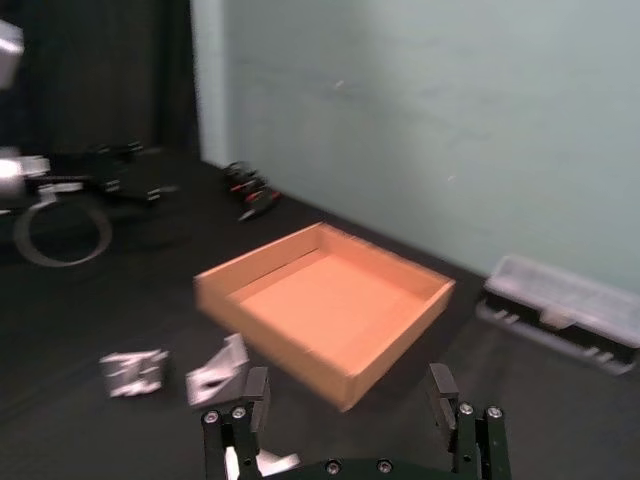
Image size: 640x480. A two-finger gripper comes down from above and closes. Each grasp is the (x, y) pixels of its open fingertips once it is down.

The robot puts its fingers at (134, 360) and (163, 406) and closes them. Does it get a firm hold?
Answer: Yes

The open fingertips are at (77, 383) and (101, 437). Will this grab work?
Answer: No

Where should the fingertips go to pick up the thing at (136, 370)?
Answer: [[102, 379], [171, 385]]

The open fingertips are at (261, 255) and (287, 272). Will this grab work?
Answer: Yes

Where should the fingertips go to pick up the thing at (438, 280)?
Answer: [[390, 330], [427, 351]]

